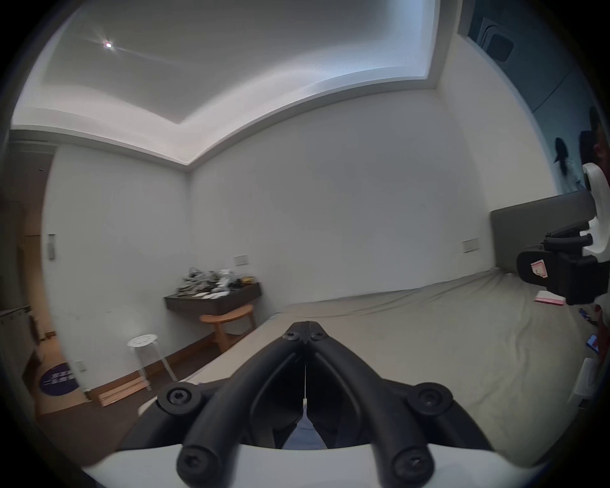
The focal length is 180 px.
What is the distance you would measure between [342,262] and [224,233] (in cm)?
133.0

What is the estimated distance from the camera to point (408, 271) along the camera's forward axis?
1.31 m

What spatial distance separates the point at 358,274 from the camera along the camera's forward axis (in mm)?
1449

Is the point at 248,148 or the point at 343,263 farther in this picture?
the point at 248,148

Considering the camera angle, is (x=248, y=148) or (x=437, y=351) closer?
(x=437, y=351)

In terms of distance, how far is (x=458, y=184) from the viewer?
1115mm

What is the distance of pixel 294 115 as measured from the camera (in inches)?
61.99

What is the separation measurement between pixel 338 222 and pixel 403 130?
1057 millimetres

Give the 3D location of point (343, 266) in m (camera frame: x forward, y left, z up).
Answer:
(1.490, -0.324, -0.180)

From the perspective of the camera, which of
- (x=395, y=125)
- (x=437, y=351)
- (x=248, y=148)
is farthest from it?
(x=248, y=148)

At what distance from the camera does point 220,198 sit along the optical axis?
6.289 feet

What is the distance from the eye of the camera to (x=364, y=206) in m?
1.41

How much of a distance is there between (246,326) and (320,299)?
0.92 meters

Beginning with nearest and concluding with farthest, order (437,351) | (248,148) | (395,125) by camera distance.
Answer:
(437,351)
(395,125)
(248,148)

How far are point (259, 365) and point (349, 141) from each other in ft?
5.66

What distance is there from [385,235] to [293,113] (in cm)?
150.2

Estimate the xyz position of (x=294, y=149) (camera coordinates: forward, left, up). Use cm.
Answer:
(160.0, 10.5, 92.4)

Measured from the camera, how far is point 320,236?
1550 mm

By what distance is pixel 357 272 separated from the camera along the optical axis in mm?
1453

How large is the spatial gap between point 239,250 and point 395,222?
154.1cm

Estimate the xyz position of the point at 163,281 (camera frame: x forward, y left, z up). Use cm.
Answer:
(158.5, 157.4, -40.8)

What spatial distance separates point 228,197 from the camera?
6.146 feet

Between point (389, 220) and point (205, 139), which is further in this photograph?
point (205, 139)
